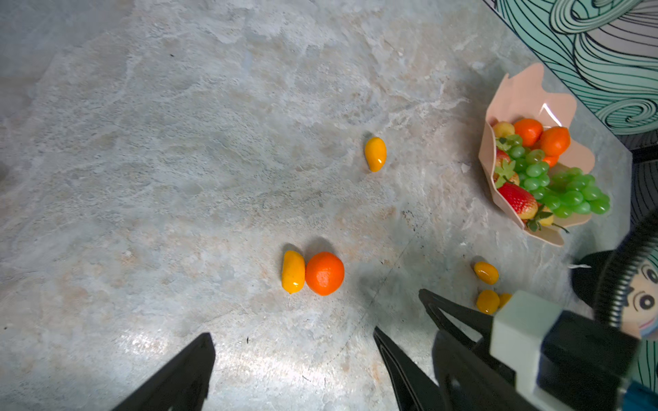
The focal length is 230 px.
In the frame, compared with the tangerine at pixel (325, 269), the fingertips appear lower.
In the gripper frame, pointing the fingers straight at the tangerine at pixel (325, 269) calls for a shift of 0.2 cm to the right and 6.7 cm down.
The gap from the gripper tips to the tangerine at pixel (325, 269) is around 13.9 cm.
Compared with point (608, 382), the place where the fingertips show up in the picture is higher.
